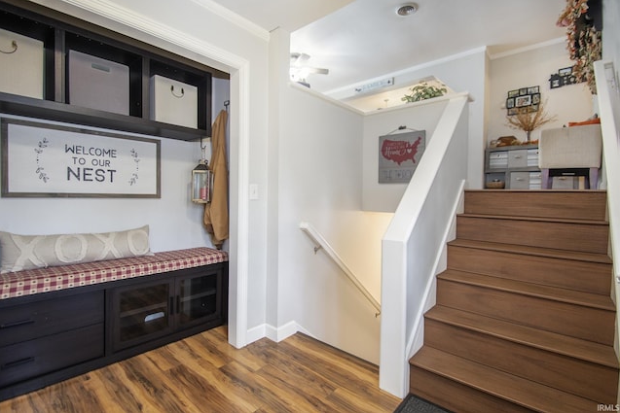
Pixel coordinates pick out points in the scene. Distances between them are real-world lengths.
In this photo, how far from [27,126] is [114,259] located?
42.0 inches

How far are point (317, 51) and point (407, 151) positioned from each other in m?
1.92

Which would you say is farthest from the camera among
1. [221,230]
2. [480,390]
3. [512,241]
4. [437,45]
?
[437,45]

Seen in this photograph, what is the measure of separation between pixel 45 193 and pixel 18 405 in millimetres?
1290

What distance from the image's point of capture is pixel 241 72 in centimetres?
224

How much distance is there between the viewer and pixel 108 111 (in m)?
2.07

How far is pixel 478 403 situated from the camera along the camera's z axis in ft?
4.88

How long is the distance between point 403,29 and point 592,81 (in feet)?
6.28

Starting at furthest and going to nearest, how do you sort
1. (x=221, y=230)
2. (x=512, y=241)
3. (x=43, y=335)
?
(x=221, y=230) → (x=512, y=241) → (x=43, y=335)

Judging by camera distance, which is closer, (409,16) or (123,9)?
(123,9)

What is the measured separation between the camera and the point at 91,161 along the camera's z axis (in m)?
2.30

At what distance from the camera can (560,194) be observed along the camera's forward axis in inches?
85.9

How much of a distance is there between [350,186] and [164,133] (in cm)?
191

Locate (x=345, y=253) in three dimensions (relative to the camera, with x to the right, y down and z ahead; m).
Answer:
(0.38, 0.50, 3.23)

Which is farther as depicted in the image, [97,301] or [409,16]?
[409,16]

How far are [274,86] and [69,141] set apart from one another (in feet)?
5.13

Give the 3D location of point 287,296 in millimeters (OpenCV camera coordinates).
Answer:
(-185, 747, 2474)

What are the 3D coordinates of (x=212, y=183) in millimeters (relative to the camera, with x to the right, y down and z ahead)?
(-870, -208, 2680)

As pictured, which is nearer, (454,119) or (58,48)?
(58,48)

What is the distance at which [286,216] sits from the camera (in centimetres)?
243

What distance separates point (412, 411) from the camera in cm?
155

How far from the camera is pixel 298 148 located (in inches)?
99.7

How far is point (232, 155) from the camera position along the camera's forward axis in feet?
7.59
